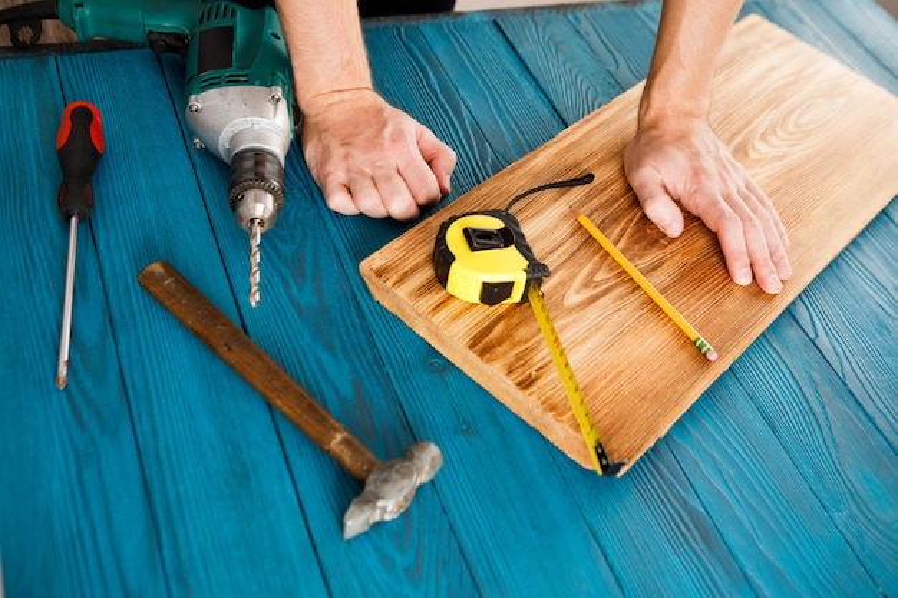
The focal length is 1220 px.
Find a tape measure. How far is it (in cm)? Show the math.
Location: (511, 278)
Opposite edges: (459, 215), (620, 465)
Apparent span = sqrt((620 - 459)^2 + (465 - 215)^2) = 297 px
Physical span ≈ 25.6 cm
Depth = focal length * physical span / apparent span = 1220 * 25.6 / 297 = 105.2 cm
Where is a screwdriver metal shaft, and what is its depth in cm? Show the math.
Location: (68, 309)
Opposite edges: (60, 389), (75, 217)
Apparent span = sqrt((75 - 60)^2 + (389 - 217)^2) = 173 px
Physical span ≈ 14.0 cm
Depth = focal length * physical span / apparent span = 1220 * 14.0 / 173 = 98.7 cm
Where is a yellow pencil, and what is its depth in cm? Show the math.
Location: (649, 288)
Opposite edges: (577, 214), (715, 359)
Apparent span = sqrt((715 - 577)^2 + (359 - 214)^2) = 200 px
Physical span ≈ 17.5 cm
Depth = focal length * physical span / apparent span = 1220 * 17.5 / 200 = 106.8 cm
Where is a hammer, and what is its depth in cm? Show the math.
Location: (299, 405)
Opposite edges: (147, 267), (408, 505)
Apparent span = sqrt((408 - 147)^2 + (505 - 267)^2) = 353 px
Physical span ≈ 28.4 cm
Depth = focal length * physical span / apparent span = 1220 * 28.4 / 353 = 98.2 cm
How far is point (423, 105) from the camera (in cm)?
130.5
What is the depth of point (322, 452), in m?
0.982
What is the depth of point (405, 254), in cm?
109.6
